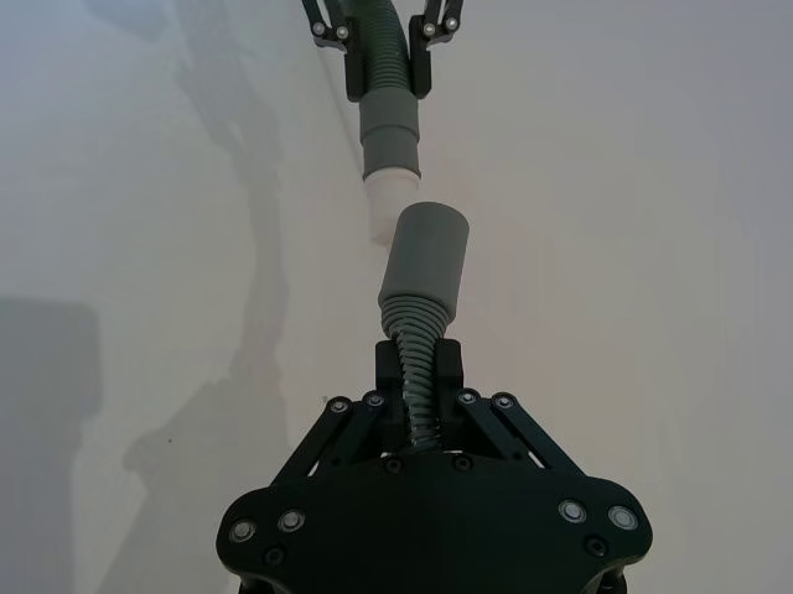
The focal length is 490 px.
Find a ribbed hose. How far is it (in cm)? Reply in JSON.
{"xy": [384, 43], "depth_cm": 20.4}
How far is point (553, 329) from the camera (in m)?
0.424
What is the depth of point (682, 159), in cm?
38.6
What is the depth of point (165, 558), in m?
0.185
